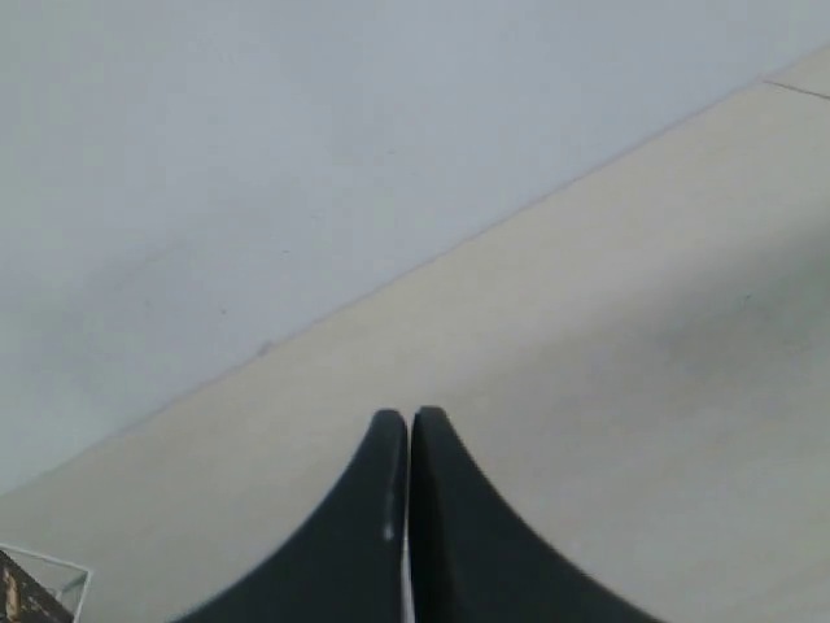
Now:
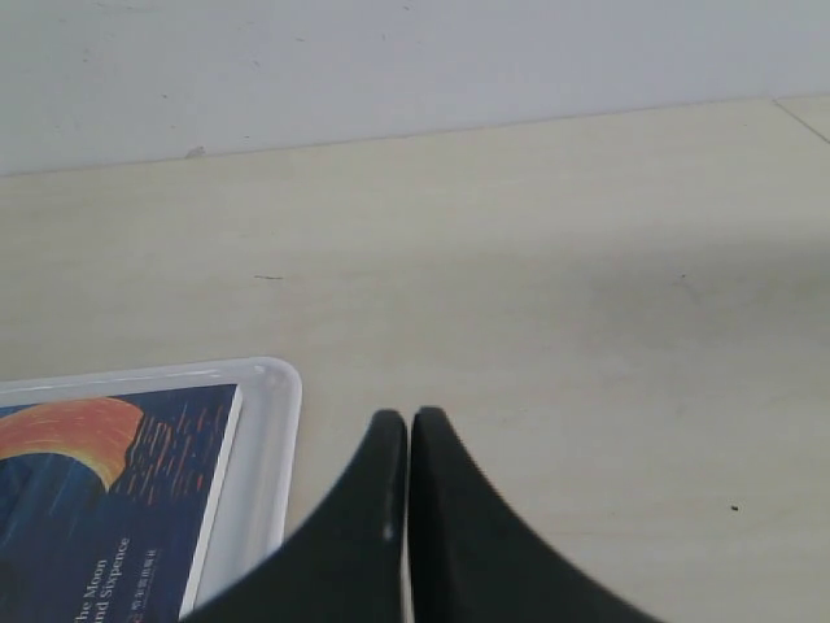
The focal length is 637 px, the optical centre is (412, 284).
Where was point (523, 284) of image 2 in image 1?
[593, 369]
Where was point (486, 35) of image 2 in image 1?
[473, 149]
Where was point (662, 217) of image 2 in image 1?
[703, 248]
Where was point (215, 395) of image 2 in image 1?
hidden
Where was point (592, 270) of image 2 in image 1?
[654, 329]
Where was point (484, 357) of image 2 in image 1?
[580, 460]
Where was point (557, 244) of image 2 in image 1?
[611, 315]
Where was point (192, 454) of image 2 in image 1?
out of view
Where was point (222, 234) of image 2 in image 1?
[307, 421]
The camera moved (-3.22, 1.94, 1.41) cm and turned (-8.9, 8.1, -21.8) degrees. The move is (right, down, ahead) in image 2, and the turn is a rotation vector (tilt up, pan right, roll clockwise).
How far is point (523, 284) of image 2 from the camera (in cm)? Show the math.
Same point in image 1: (593, 369)
Lens distortion: small
With the camera's turn undone = (593, 369) rotated by (8.9, -8.1, 21.8) degrees = (475, 313)
Parallax in x = 475 - 523 = -48 px
Pixels from centre = 475 - 412 = 63 px
Depth = (focal length * move right - pixels from centre * move ahead) / parallax = (637 * (-3.22) - 63 * 1.41) / (-48) = (-2051.14 - 88.83) / (-48) = -2139.97 / (-48) = 44.6 cm
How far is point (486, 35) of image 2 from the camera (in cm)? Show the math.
Same point in image 1: (473, 149)
Lens distortion: small
With the camera's turn undone = (473, 149) rotated by (8.9, -8.1, 21.8) degrees = (452, 62)
Parallax in x = 452 - 486 = -34 px
Pixels from centre = 452 - 412 = 40 px
Depth = (focal length * move right - pixels from centre * move ahead) / parallax = (637 * (-3.22) - 40 * 1.41) / (-34) = (-2051.14 - 56.4) / (-34) = -2107.54 / (-34) = 62.0 cm
